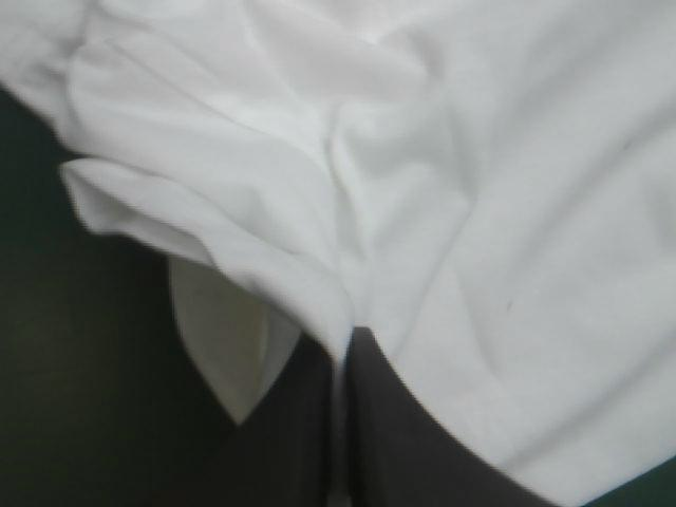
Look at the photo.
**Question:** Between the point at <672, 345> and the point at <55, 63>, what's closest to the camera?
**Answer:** the point at <55, 63>

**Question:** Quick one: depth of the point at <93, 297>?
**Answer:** 18.9 cm

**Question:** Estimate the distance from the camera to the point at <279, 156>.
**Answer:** 18.1 cm

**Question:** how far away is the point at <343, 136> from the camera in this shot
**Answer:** 19.0 cm

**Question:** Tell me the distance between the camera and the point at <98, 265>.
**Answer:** 18.8 cm

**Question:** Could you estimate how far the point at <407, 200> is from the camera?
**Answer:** 19.7 cm

